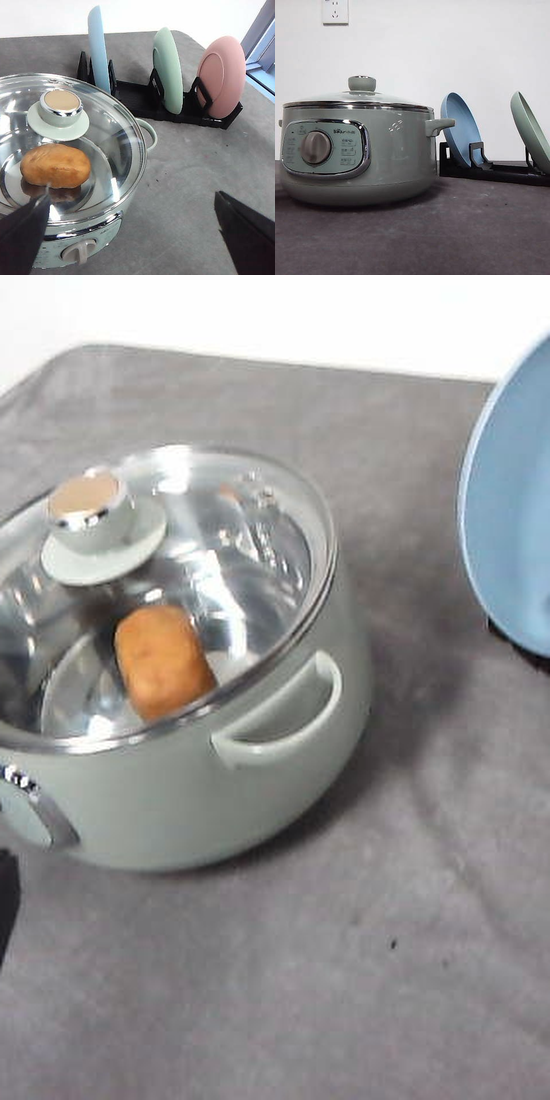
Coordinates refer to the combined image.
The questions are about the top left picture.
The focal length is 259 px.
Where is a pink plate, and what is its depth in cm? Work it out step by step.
Location: (222, 77)
Endpoints: (221, 37), (221, 118)
Size in pixels = 118 - 37 = 81 px
Physical size ~ 19.0 cm
Distance from the camera = focal length * physical size / size in pixels = 259 * 19.0 / 81 = 60.8 cm
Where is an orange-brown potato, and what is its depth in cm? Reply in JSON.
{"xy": [55, 166], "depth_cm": 35.1}
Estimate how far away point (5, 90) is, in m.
0.362
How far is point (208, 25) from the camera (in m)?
1.248
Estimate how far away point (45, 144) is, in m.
0.411
